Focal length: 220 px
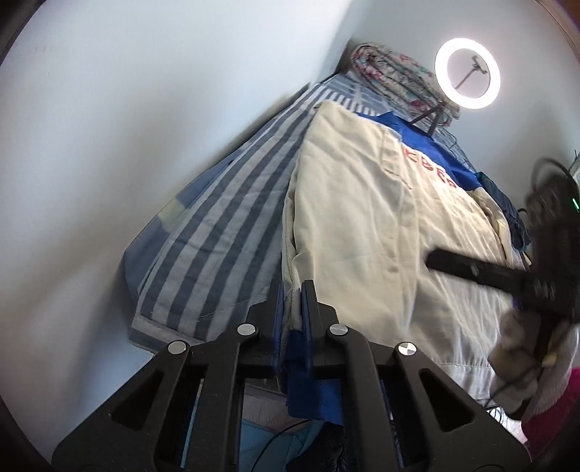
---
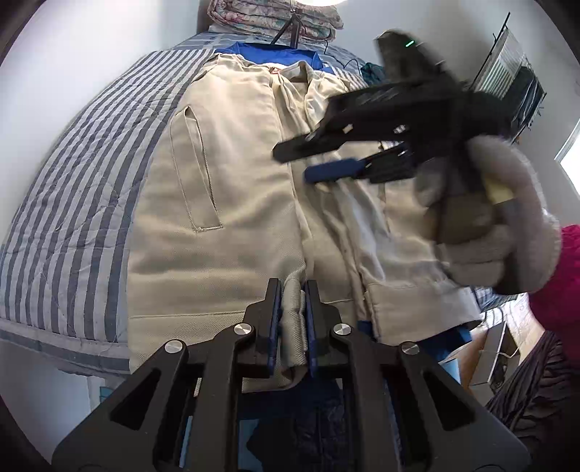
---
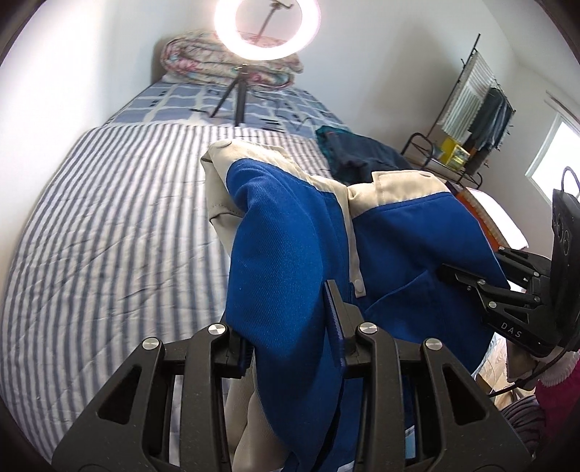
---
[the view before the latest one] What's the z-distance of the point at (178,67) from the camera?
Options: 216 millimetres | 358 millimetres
358 millimetres
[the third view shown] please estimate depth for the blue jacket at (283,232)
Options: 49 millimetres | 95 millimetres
95 millimetres
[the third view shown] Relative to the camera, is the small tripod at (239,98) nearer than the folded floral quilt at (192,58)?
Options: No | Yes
Yes
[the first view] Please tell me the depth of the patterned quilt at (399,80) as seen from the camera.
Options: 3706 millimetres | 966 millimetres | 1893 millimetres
966 millimetres
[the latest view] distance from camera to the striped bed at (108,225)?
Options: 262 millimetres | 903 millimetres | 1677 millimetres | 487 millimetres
262 millimetres
